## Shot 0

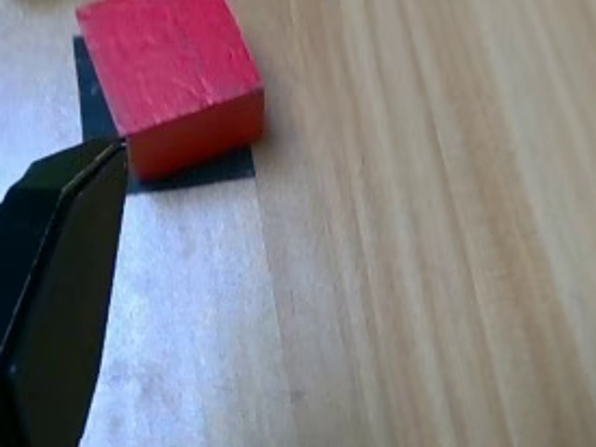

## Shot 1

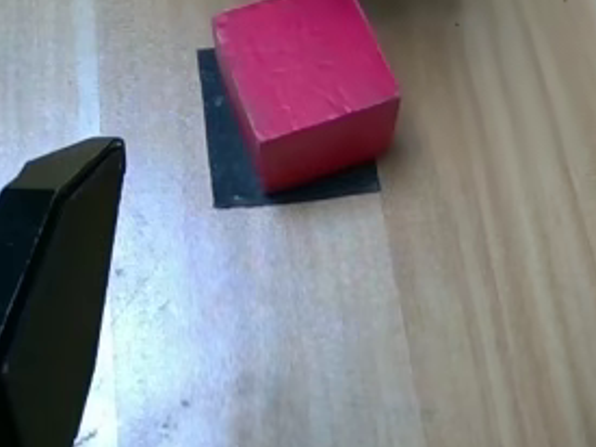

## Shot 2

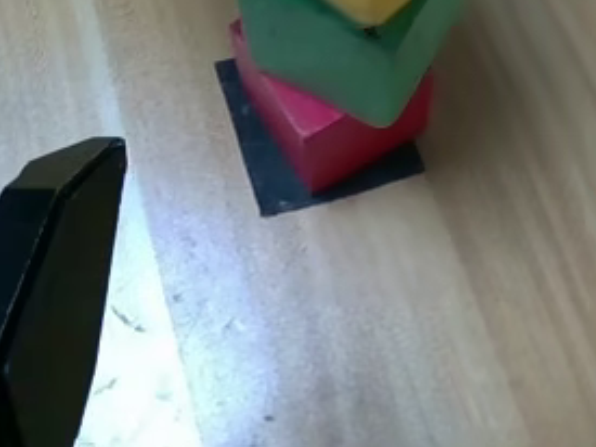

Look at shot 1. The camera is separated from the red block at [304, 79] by 22.2 centimetres.
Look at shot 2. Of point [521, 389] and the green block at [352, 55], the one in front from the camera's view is the green block at [352, 55].
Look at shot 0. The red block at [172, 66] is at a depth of 22.2 centimetres.
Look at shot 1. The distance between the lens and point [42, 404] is 9.3 centimetres.
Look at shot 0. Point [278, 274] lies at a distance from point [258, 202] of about 2.2 centimetres.
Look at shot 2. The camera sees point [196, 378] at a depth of 23.1 centimetres.
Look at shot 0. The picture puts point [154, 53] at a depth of 22.2 centimetres.
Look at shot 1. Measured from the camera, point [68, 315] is 10.2 centimetres away.
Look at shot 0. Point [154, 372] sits 23.8 centimetres from the camera.
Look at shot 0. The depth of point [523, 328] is 24.7 centimetres.
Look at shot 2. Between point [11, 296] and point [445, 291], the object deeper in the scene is point [445, 291].
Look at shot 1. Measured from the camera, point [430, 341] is 23.9 centimetres away.
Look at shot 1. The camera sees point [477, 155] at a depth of 25.6 centimetres.
